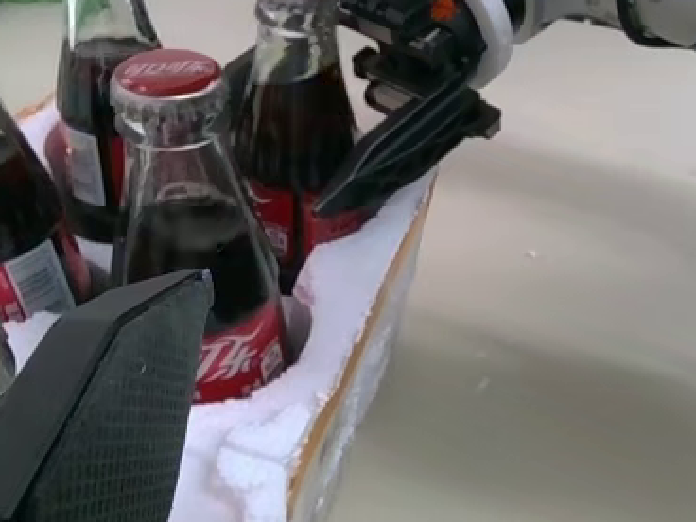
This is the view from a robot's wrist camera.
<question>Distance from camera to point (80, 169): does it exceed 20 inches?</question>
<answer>No</answer>
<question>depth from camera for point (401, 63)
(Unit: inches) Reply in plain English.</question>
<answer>It's roughly 12.0 inches from the lens.</answer>
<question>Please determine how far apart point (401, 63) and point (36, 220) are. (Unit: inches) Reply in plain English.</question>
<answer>Straight line: 6.0 inches.</answer>
